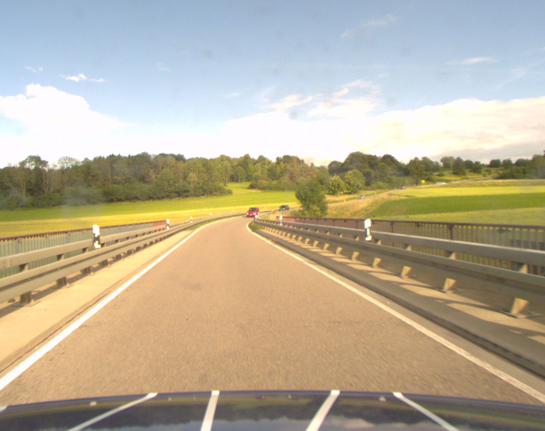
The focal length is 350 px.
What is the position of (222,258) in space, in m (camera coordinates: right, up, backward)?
(-1.85, -1.53, -12.51)

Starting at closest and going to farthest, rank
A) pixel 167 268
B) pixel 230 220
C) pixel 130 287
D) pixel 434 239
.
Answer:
pixel 130 287
pixel 434 239
pixel 167 268
pixel 230 220

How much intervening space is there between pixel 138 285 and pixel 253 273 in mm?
3070

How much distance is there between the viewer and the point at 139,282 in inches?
321

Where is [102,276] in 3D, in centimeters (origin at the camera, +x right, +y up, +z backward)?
(-434, -154, -842)

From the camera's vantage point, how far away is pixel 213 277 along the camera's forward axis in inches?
349

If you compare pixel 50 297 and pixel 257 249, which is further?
pixel 257 249

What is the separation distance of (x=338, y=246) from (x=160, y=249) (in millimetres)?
7868

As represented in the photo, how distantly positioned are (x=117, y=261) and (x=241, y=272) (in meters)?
3.98

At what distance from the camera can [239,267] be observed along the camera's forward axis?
10.6 metres

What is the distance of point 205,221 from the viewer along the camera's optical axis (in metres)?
45.3

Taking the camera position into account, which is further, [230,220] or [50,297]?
[230,220]

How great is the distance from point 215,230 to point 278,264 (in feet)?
71.0

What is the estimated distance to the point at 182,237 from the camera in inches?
848

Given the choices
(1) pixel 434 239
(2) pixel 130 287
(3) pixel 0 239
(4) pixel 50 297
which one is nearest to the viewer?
(4) pixel 50 297

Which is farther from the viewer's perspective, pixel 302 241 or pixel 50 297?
pixel 302 241

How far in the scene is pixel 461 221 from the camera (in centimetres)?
7820

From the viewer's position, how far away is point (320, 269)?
10101 millimetres

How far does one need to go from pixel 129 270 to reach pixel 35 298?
4.43m

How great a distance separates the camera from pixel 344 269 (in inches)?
374

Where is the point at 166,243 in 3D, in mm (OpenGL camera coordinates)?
(-5485, -1464, -17533)

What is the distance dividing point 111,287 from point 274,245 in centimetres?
1131

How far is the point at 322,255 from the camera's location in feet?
40.1
